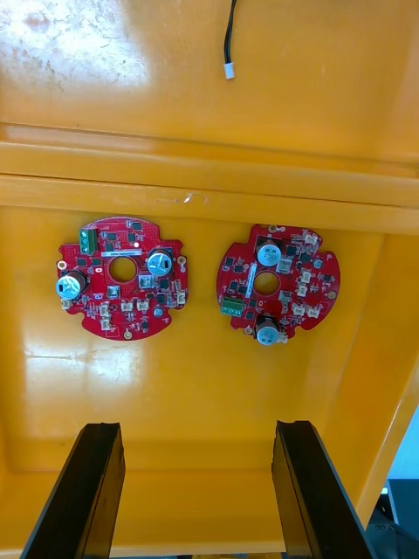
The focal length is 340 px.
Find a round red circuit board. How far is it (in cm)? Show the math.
Location: (307, 286)
Endpoints: (217, 280), (337, 289)
Span in pixels = √((337 − 217)² + (289 − 280)²) = 120 px
Real span ≈ 9.0 cm
Distance = focal length × real span / span in pixels = 340 × 9.0 / 120 = 25.5 cm
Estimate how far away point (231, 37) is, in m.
0.201
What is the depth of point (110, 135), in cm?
21.7
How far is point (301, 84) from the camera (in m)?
0.214
